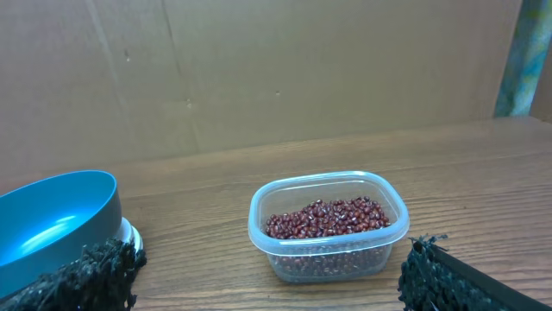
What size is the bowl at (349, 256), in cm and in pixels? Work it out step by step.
True span ≈ 15.0 cm
Edge pixels: (249, 235), (408, 219)
Span in pixels = sqrt((408 - 249)^2 + (235 - 219)^2) = 160 px
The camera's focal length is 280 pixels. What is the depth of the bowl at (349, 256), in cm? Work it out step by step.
Distance = focal length * true span / span in pixels = 280 * 15.0 / 160 = 26.2 cm
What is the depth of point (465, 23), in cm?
54.5
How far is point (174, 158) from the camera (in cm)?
63.4
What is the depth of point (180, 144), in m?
0.641
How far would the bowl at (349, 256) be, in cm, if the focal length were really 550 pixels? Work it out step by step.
Distance = focal length * true span / span in pixels = 550 * 15.0 / 160 = 51.6 cm
